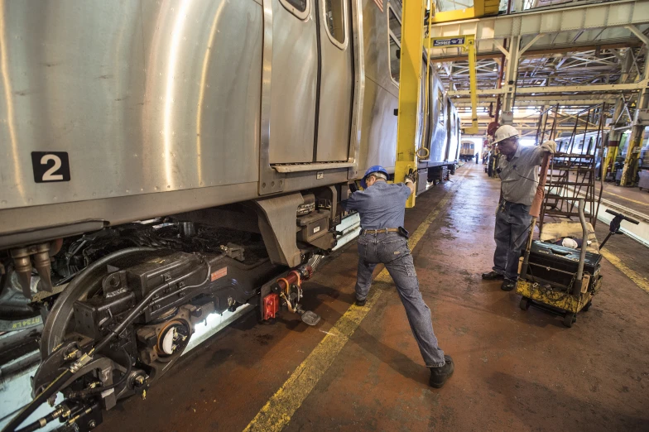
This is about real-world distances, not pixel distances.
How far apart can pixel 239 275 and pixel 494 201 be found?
34.2 feet

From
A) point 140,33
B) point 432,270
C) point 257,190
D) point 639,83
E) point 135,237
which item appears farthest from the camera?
point 639,83

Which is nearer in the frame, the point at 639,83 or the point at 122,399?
the point at 122,399

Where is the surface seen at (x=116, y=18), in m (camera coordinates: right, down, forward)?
(-0.76, -0.72, 1.17)

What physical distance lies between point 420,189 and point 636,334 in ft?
11.1

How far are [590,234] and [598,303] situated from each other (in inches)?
31.9

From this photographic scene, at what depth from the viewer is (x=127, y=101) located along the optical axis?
48.9 inches

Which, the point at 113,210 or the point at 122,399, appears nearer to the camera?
the point at 113,210

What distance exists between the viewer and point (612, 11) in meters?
10.3

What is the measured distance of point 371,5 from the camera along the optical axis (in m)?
3.43

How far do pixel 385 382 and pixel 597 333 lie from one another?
2.32m

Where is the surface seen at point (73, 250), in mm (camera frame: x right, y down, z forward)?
(-1608, 220, 2051)

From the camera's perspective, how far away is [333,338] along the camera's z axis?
9.64 ft

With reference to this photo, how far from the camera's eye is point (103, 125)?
1.18 metres

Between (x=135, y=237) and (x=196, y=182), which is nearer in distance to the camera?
(x=196, y=182)

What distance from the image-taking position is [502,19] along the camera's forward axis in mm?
11695

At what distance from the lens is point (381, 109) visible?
4.01m

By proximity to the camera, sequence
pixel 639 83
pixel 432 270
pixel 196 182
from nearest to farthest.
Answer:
pixel 196 182 → pixel 432 270 → pixel 639 83

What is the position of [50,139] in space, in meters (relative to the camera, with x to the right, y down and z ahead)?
(-0.90, -0.25, 1.05)

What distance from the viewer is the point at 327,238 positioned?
3254 mm

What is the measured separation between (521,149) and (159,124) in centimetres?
408

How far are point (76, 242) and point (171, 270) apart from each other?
0.80m

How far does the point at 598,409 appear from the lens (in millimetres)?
2229
